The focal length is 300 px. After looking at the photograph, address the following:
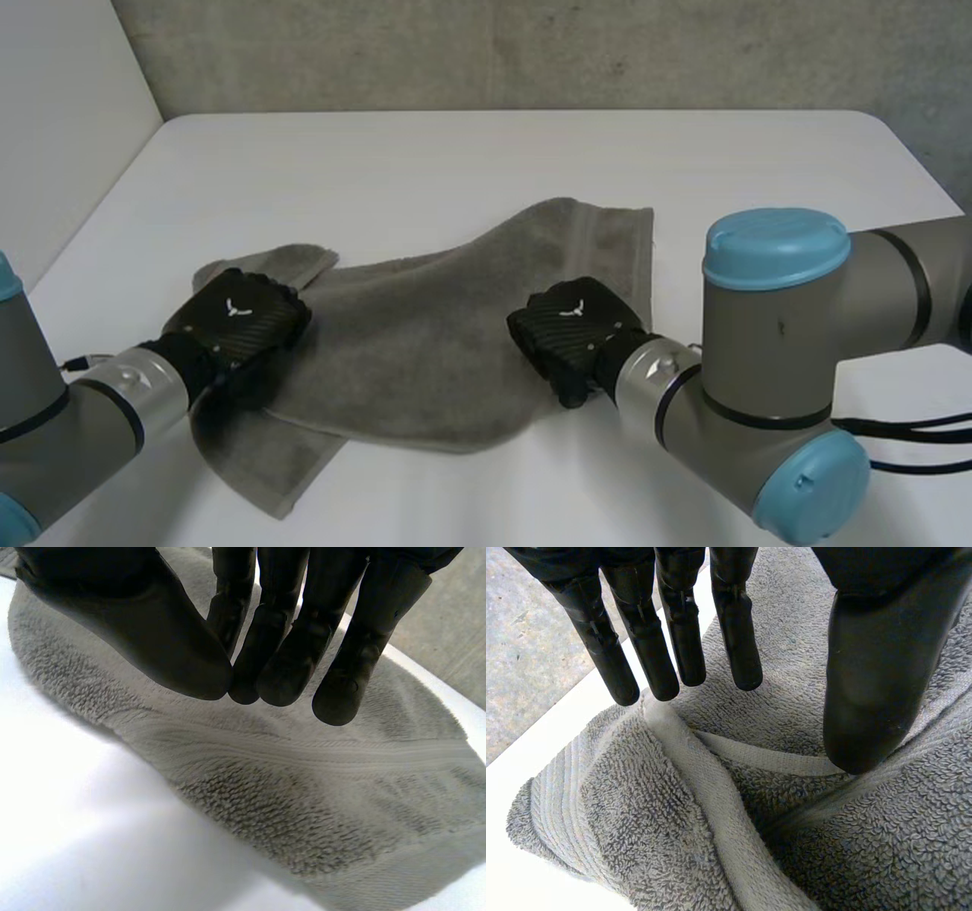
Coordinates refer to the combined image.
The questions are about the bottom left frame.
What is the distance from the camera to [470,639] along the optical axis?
0.531 metres

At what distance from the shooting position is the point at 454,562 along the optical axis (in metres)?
0.535

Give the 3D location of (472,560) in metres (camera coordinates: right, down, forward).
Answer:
(0.403, -0.289, 0.518)

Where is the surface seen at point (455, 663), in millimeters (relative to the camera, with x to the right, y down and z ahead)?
(401, -118, 550)

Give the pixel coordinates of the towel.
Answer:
[304, 797]

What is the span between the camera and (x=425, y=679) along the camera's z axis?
53.9cm

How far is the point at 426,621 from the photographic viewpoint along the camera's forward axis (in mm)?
579

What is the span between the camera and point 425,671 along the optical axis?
579 millimetres

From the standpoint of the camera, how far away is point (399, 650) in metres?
0.620

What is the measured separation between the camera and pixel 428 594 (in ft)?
1.877

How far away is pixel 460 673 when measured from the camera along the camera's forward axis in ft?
1.795
